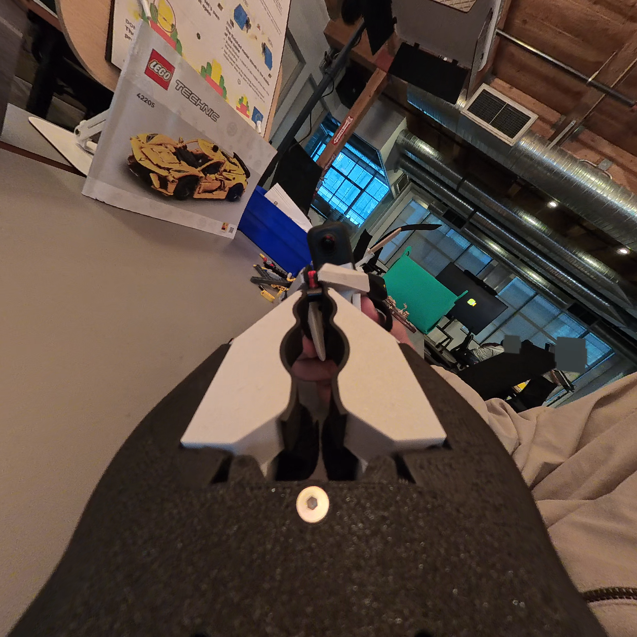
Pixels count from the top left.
**Who's farther from the camera here, the grey table at pixel (103, 310) or the surface at (35, 479)?
A. the surface at (35, 479)
B. the grey table at pixel (103, 310)**
B. the grey table at pixel (103, 310)

**Give me the range from the camera to the blue bin at pixel (272, 231).
A. 0.92 m
B. 0.63 m**
B. 0.63 m

**The surface at (583, 400) or the surface at (480, 113): which one is farther away from the camera?
A. the surface at (583, 400)
B. the surface at (480, 113)**
B. the surface at (480, 113)

